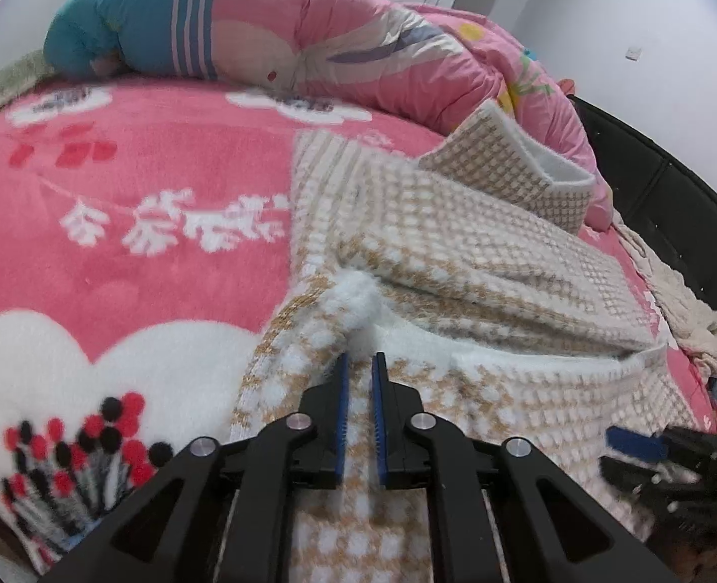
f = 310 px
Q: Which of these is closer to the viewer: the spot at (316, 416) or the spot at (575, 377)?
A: I'd say the spot at (316, 416).
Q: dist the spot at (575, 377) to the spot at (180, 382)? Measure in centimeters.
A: Around 19.9 centimeters, point to point.
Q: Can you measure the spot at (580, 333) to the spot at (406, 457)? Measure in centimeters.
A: Straight line: 17.1 centimeters.
